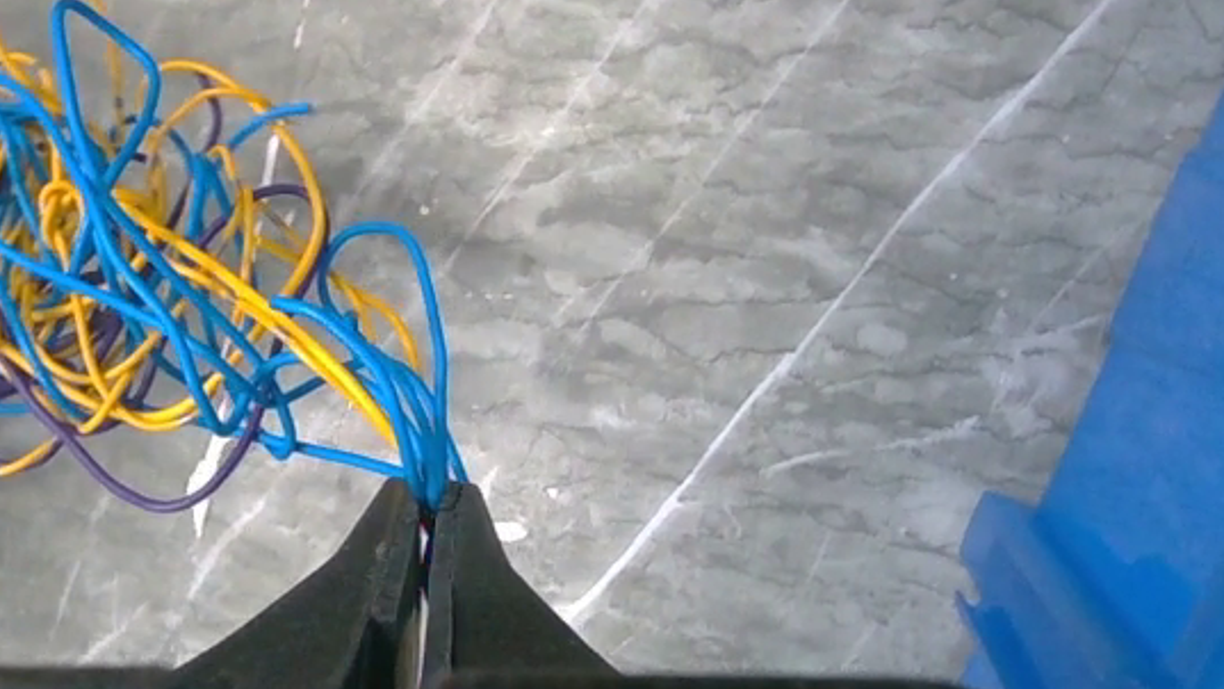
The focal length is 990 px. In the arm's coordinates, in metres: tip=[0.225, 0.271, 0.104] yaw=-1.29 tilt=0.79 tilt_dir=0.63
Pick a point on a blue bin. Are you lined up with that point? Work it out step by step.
Blue bin: pixel (1195, 610)
Where the gripper would land if lowered vertically: (577, 400)
Offset right in the picture ~ 0.099 m
Offset up in the picture ~ -0.005 m
Picture right, in the arm's axes = (cos(yaw), sin(yaw)) = (cos(-1.29), sin(-1.29)) = (0.277, -0.961)
Picture up, in the arm's axes = (-sin(yaw), cos(yaw)) = (0.961, 0.277)
Move = offset right * picture right + offset up * picture up = 0.099 * (0.277, -0.961) + (-0.005) * (0.961, 0.277) = (0.023, -0.097) m
Goal = tip + move = (0.225, 0.271) + (0.023, -0.097) = (0.248, 0.174) m
Distance to move = sqrt(0.023**2 + (-0.097)**2) = 0.100 m
Lined up (within 0.02 m)? 0.100 >= 0.02, so no
